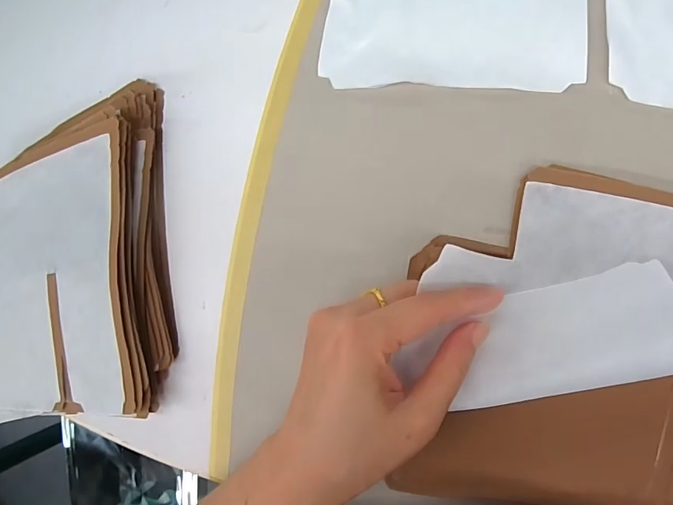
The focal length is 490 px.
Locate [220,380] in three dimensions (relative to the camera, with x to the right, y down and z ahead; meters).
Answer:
(-0.079, 0.079, 0.303)

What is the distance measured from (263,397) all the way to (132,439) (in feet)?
0.42

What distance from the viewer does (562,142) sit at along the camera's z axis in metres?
0.25

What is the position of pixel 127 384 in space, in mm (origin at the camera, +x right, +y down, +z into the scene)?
(-143, 79, 291)

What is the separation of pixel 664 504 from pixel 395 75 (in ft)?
1.01

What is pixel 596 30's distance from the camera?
241 millimetres

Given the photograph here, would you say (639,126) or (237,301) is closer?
(639,126)

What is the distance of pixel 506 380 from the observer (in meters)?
0.21

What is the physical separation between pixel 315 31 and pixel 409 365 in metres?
0.22

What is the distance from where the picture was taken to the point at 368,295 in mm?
224

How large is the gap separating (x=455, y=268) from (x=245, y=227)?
137mm

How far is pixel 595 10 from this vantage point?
0.24 meters

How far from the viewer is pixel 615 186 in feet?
0.78

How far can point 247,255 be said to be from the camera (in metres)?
0.30

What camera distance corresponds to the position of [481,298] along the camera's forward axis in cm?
22.5

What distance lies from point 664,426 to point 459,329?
13.7 cm

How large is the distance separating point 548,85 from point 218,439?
30.2cm

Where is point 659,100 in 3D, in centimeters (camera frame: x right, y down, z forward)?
(18.0, -9.8, 22.9)

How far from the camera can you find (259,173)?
0.988 ft

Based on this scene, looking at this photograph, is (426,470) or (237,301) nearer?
(426,470)
